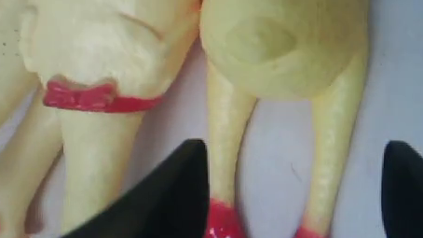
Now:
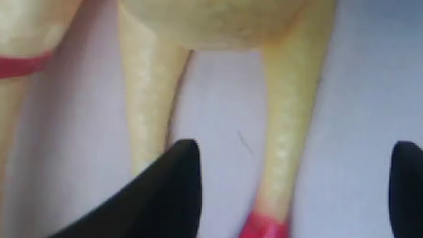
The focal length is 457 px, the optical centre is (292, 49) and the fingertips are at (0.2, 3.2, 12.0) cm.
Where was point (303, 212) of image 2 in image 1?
[340, 232]
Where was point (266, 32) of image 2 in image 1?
[313, 87]
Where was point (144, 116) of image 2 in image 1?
[222, 146]
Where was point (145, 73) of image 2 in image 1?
[224, 114]
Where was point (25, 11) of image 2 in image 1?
[152, 67]
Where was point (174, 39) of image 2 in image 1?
[246, 90]
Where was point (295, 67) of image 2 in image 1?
[335, 114]
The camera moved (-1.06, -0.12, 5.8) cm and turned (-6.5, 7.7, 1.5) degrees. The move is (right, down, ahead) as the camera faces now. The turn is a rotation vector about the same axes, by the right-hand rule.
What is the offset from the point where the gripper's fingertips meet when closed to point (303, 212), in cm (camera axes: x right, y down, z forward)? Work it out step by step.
In image 1: (340, 232)
Lens distortion: small
With the camera's turn undone = (340, 232) rotated by (6.5, -7.7, -1.5) degrees = (282, 173)
Shift in y = 173 - 212 = -39 px
Pixels from centre = 173 - 49 = 124 px
Depth = (focal length * move down - pixels from centre * move ahead) / shift = (457 * (-0.12) - 124 * 5.8) / (-39) = (-54.84 - 719.2) / (-39) = -774.04 / (-39) = 19.8 cm
Right of the camera = (x - centre x) * depth / focal length = (303 - 292) * 19.8 / 457 = 0.5 cm
Down from the camera = (y - centre y) * depth / focal length = (212 - 49) * 19.8 / 457 = 7.1 cm
From the fingertips = (right, down, depth) - fingertips = (0.5, 7.1, 19.8) - (0.2, 3.2, 12.0) = (0.3, 3.9, 7.8) cm
Between the fingers? no
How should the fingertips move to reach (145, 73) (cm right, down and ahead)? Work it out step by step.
In image 1: (224, 114)
Lens distortion: small, but there's too little parallax to triangulate reliably
Estimated depth ≈ 18.5 cm
Right of the camera = (x - centre x) * depth / focal length = (145 - 292) * 18.5 / 457 = -6.0 cm
Down from the camera = (y - centre y) * depth / focal length = (73 - 49) * 18.5 / 457 = 1.0 cm
From the fingertips = (right, down, depth) - fingertips = (-6.0, 1.0, 18.5) - (0.2, 3.2, 12.0) = (-6.2, -2.2, 6.5) cm
Between the fingers? no
